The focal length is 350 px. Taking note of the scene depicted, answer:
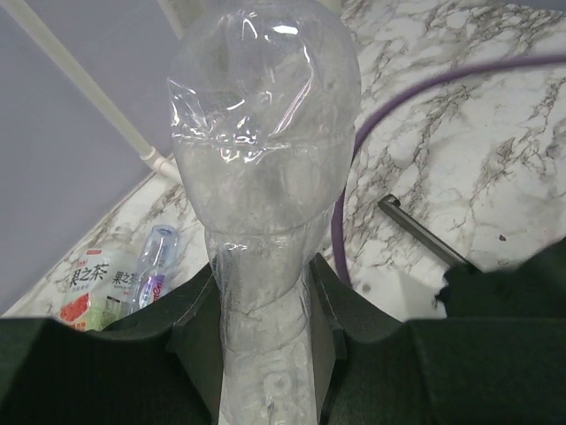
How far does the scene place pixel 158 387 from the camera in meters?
0.063

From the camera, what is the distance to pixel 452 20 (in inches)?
26.69

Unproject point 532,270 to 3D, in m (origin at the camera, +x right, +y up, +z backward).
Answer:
(0.105, -0.023, -0.145)

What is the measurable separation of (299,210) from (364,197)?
0.434 metres

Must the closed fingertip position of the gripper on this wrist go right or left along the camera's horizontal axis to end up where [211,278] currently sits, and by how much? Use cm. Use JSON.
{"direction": "left", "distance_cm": 1.7}

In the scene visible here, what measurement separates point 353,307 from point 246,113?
63 millimetres

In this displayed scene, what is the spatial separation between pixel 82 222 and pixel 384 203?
56.0 cm

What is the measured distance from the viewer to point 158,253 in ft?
1.813

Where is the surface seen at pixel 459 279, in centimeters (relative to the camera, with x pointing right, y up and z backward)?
(8.6, -3.1, -17.0)

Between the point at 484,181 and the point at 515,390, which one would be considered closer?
the point at 515,390

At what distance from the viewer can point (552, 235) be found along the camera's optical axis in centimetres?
42.6

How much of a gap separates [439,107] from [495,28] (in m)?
0.217

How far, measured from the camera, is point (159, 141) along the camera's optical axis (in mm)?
696

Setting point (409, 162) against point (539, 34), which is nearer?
point (409, 162)

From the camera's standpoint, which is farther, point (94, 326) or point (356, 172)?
point (356, 172)

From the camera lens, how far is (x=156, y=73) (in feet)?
2.045

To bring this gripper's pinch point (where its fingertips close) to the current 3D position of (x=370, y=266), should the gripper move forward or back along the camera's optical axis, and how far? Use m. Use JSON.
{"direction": "forward", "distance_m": 0.325}

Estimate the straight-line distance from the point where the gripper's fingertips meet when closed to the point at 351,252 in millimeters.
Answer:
360

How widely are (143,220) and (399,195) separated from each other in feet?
1.492

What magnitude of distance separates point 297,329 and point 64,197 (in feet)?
2.089

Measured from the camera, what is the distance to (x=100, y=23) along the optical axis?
0.526 m

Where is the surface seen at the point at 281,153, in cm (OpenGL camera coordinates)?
(-0.1, 2.0, -10.7)

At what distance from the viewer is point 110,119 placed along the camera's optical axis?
58.3 cm

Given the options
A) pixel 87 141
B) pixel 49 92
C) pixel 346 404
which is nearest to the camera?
pixel 346 404

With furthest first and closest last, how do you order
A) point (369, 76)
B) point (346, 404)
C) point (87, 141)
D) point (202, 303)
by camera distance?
point (369, 76) → point (87, 141) → point (202, 303) → point (346, 404)

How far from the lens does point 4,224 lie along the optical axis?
56.9 centimetres

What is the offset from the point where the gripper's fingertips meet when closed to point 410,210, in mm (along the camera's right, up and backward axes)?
(187, 28, -350)
